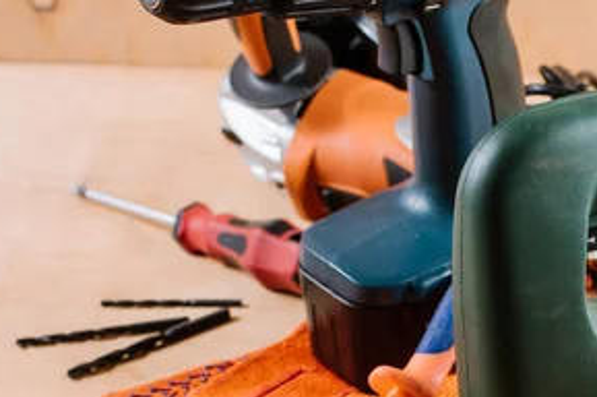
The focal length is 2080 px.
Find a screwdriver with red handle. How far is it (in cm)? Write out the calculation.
Pixel: (224, 238)
Edge pixels: (77, 187), (298, 265)
Apparent size = √((298 − 77)² + (265 − 187)²) = 234 px
Real size ≈ 13.0 cm
Distance from the camera = focal length × real size ÷ apparent size = 2080 × 13.0 ÷ 234 = 115.6 cm
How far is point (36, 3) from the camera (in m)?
1.54
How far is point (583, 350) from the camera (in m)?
0.85
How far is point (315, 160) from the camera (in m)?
1.17
